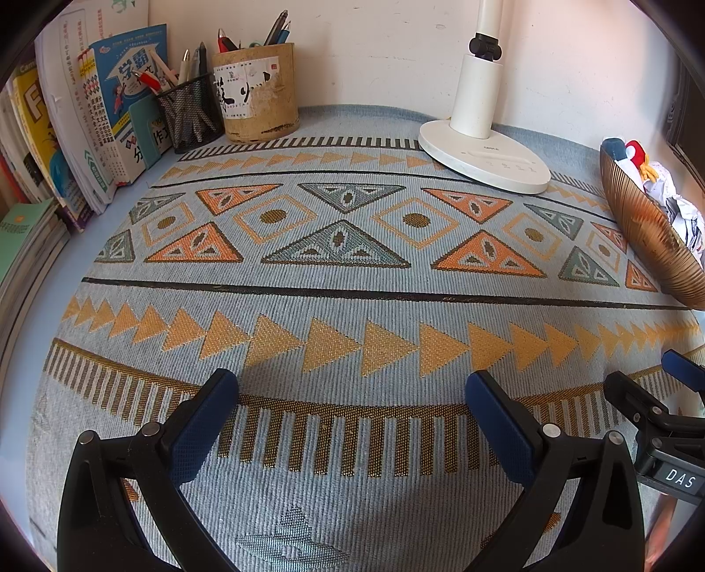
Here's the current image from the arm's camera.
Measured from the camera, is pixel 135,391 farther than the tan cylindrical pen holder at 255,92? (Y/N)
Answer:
N
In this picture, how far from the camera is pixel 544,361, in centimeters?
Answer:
11.6 centimeters
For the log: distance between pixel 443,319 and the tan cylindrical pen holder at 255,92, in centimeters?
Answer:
28.5 centimeters
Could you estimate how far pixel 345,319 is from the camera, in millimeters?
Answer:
133 millimeters
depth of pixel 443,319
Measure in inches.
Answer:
5.2 inches
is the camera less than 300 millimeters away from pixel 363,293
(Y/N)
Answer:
Y
